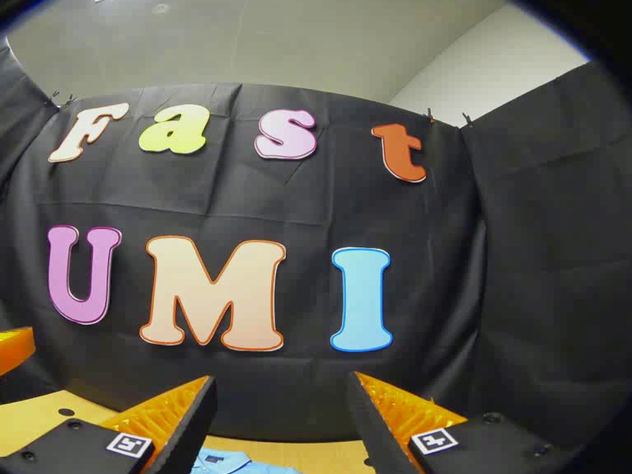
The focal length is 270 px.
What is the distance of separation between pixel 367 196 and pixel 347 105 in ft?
1.822

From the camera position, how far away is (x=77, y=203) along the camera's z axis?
0.502 metres

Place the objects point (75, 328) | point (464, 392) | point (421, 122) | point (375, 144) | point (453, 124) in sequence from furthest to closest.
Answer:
1. point (453, 124)
2. point (421, 122)
3. point (375, 144)
4. point (464, 392)
5. point (75, 328)

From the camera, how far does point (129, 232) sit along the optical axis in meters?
0.557

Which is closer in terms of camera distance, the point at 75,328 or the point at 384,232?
the point at 75,328

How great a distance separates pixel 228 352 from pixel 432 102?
7.332 feet

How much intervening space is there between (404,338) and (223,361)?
49.2cm

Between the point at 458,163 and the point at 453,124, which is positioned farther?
the point at 453,124

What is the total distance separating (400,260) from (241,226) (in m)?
0.473

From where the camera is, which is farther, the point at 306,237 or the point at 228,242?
the point at 306,237

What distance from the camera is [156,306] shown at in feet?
1.735

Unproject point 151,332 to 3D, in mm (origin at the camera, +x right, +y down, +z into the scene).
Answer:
(-395, 258, 505)

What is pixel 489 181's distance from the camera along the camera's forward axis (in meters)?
0.946

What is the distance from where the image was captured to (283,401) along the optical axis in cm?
54.4

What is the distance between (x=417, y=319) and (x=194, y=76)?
9.012 feet

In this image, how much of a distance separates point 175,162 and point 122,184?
0.573 ft

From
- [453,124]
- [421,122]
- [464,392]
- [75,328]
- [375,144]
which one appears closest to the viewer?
[75,328]

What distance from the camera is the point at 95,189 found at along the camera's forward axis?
0.542 meters

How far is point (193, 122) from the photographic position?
77.8 centimetres

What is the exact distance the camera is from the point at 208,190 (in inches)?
27.03

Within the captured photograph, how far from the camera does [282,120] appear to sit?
892 millimetres

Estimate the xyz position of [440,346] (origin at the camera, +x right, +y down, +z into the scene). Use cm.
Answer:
(39.9, 36.9, 68.6)

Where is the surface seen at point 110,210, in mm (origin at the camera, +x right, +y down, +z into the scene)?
(-546, -97, 546)
